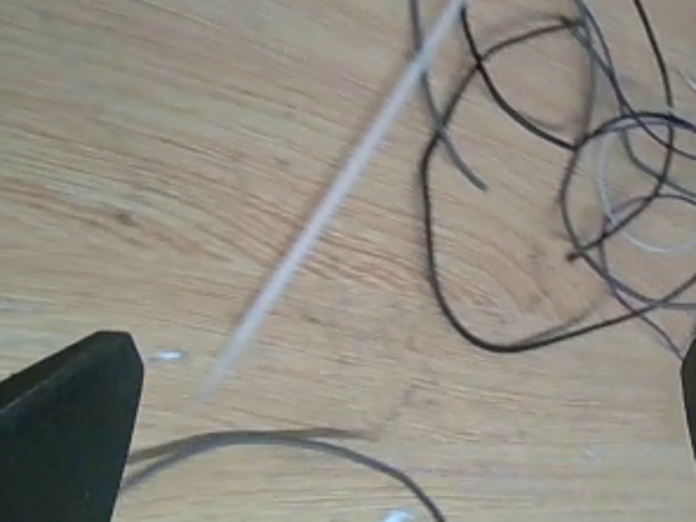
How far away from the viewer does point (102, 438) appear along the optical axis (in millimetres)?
135

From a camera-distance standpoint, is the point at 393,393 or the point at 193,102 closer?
the point at 193,102

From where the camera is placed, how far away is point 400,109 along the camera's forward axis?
34.0 centimetres

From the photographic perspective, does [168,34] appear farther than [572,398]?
No

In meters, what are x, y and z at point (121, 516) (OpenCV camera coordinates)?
(-0.062, 0.070, 0.256)

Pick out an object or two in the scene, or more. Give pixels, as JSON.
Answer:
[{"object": "zip tie", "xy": [363, 151]}]

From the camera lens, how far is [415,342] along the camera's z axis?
13.23 inches

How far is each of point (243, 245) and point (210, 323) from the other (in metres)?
0.027

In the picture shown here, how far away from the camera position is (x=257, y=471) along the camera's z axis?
28.6 centimetres

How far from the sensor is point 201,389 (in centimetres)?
27.5

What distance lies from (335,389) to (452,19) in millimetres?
155

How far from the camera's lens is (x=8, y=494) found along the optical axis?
0.344ft

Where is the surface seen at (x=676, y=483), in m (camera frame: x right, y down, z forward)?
(0.162, 0.110, 0.448)

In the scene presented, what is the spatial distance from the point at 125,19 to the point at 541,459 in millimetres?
237

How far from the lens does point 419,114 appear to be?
0.347 m

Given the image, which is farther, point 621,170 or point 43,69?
point 621,170

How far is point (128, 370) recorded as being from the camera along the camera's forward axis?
0.147 metres

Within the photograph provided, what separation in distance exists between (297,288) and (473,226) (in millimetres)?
92
